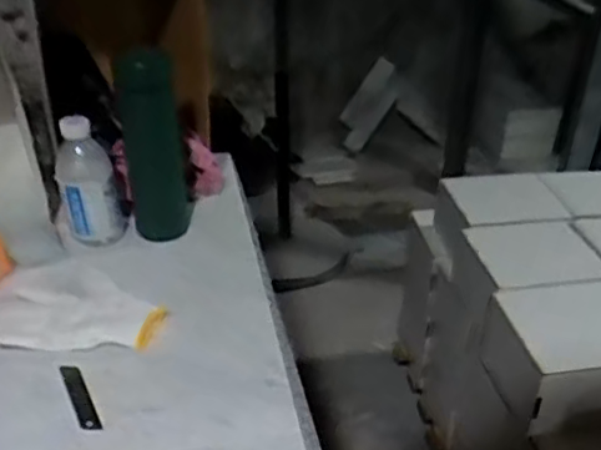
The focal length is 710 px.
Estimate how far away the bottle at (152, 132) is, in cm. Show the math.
Edge pixels: (139, 48), (165, 241)
Physical span ≈ 24.0 cm
Apparent span = sqrt((165 - 139)^2 + (241 - 48)^2) = 195 px
Distance from the camera = focal length * physical span / apparent span = 710 * 24.0 / 195 = 87.4 cm
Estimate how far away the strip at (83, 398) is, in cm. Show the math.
Edge pixels: (68, 365), (92, 430)
Physical span ≈ 6.5 cm
Apparent span = sqrt((92 - 68)^2 + (430 - 365)^2) = 69 px
Distance from the camera = focal length * physical span / apparent span = 710 * 6.5 / 69 = 66.9 cm
